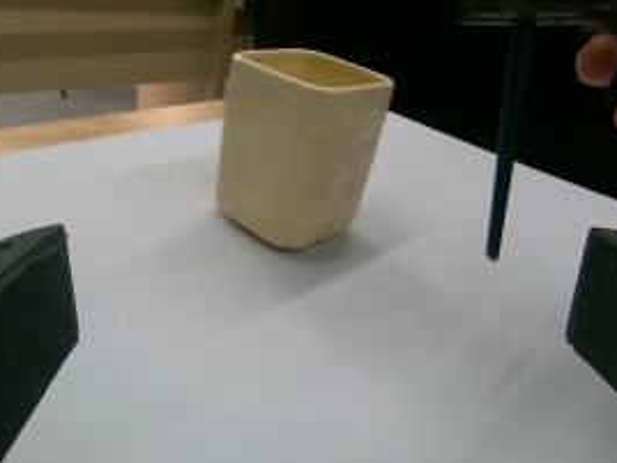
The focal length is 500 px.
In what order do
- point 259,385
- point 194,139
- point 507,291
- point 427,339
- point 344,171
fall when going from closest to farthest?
1. point 259,385
2. point 427,339
3. point 344,171
4. point 507,291
5. point 194,139

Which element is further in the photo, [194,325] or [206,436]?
[194,325]

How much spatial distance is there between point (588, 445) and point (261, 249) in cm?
20.5

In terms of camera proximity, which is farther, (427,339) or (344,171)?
(344,171)

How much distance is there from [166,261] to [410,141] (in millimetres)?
360

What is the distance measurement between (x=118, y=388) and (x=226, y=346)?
0.186ft

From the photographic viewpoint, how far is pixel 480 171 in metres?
0.53

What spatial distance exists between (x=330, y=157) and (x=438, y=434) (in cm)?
15.9

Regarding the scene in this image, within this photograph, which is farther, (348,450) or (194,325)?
(194,325)

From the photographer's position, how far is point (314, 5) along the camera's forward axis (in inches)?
55.48

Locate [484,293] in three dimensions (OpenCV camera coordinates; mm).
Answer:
(116, 41, 339)

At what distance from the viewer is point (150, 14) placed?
166.5 centimetres

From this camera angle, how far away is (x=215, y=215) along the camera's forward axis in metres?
0.36

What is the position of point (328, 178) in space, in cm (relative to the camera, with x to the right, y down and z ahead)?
(1.1, -3.2, 30.9)

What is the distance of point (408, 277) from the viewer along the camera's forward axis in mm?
339

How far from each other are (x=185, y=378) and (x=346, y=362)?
0.08m

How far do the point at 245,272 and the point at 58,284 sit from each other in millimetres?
224

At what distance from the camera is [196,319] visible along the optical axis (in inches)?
10.35

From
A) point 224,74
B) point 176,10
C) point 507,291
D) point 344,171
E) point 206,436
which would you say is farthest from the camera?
point 224,74

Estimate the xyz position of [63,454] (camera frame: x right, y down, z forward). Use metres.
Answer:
(-0.094, 0.086, 0.184)

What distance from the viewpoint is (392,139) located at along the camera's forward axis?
1.883 ft

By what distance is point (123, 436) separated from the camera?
19.6cm

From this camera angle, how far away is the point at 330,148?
11.62 inches
